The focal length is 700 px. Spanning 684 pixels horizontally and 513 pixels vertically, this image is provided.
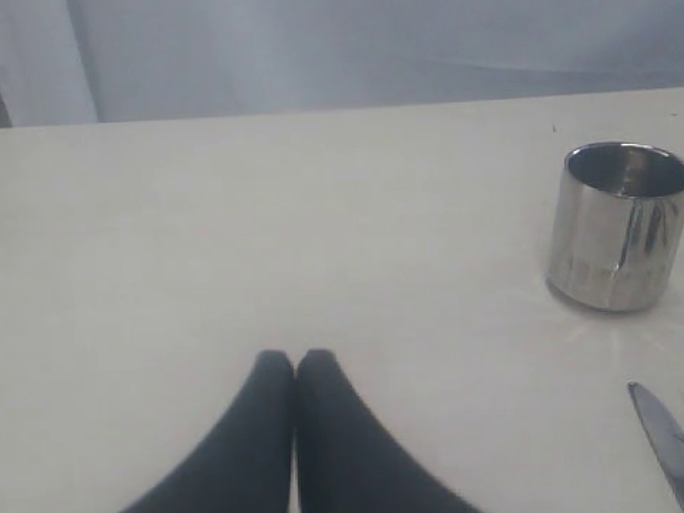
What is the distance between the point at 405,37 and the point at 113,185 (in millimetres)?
426

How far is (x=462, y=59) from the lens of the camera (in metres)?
0.86

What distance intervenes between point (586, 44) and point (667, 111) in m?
0.21

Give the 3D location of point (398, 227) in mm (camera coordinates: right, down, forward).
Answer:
(40, -21, 505)

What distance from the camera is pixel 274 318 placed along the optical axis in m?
0.42

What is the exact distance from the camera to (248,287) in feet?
1.48

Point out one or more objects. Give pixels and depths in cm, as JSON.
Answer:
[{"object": "steel cup", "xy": [619, 224], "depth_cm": 38.4}]

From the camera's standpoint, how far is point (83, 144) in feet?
2.12

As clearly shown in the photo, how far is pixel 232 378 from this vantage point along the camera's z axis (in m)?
0.38

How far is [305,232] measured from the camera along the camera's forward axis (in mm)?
501

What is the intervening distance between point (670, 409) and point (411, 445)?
12.9 centimetres

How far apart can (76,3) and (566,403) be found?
0.69m

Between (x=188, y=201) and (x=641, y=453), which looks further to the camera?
(x=188, y=201)

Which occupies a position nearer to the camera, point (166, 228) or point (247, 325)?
point (247, 325)

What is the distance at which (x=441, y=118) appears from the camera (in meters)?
0.67

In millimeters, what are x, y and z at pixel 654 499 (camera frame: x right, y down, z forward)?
(134, 104, 319)

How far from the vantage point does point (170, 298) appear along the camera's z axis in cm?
44.5

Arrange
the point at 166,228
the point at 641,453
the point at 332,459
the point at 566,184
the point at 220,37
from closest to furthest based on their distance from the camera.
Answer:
the point at 332,459, the point at 641,453, the point at 566,184, the point at 166,228, the point at 220,37
